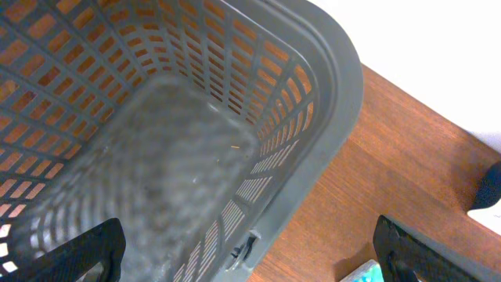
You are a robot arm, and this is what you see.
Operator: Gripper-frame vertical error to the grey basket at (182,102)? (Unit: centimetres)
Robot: It's 5.6 cm down in the gripper's frame.
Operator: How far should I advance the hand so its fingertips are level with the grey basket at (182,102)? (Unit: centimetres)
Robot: 34.0 cm ahead.
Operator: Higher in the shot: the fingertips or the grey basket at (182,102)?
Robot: The grey basket at (182,102) is higher in the shot.
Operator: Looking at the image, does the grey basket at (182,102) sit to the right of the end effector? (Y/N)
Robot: N
